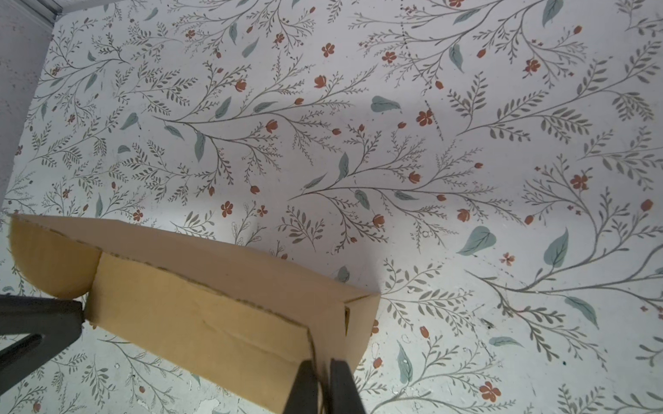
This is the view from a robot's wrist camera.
Operator: From where this photo was taken, how far away is pixel 619,80 in meters?
Robot: 0.271
Operator: what's the gap in depth from pixel 568,190 to pixel 203,86
(in meters)
Robot: 0.126
Operator: Camera-wise, pixel 396,8 or pixel 86,286, which is closer?
Robot: pixel 86,286
Operator: How much distance separates the camera from pixel 435,99 in meters?
Robot: 0.308
Operator: What depth would a depth sensor at the camera report for pixel 352,158 in meters?
Robot: 0.315
